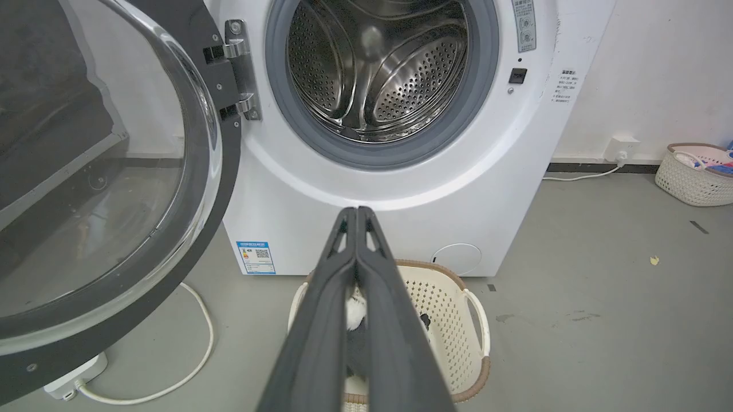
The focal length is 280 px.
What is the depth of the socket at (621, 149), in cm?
104.8
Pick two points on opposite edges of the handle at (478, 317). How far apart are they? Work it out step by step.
Actual size: about 9.4 cm
Edges: (471, 292), (489, 351)
Size in pixels = sqrt((489 - 471)^2 + (351 - 292)^2) = 62 px
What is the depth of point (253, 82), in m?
0.41
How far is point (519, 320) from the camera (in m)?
0.61
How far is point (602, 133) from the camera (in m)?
1.01
